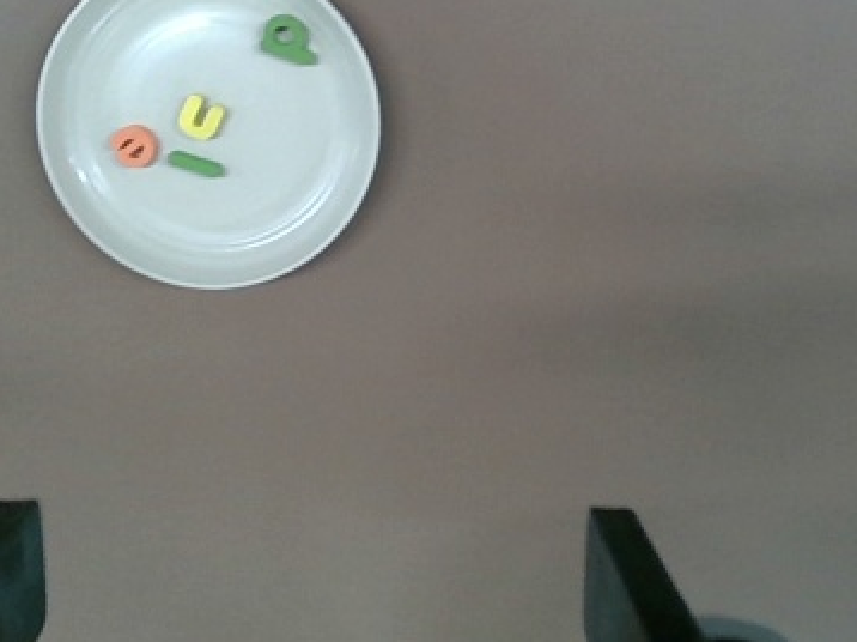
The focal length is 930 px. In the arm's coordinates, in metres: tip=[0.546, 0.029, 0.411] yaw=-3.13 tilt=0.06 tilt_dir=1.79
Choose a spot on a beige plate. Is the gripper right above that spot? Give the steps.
Beige plate: at (240, 214)
Where the gripper would land: (350, 173)
Offset right in the picture ≈ -0.069 m
Offset up in the picture ≈ -0.026 m
Picture right, in the arm's axes = (cos(yaw), sin(yaw)) = (cos(-3.13), sin(-3.13)) = (-1.000, -0.012)
Picture up, in the arm's axes = (-sin(yaw), cos(yaw)) = (0.012, -1.000)
Move = offset right * picture right + offset up * picture up = -0.069 * (-1.000, -0.012) + (-0.026) * (0.012, -1.000) = (0.069, 0.027) m
New position = tip + move = (0.546, 0.029) + (0.069, 0.027) = (0.615, 0.056) m
Distance to move = sqrt(0.069^2 + 0.027^2) = 0.074 m
Lined up (within 0.02 m)? 0.074 >= 0.02, so no
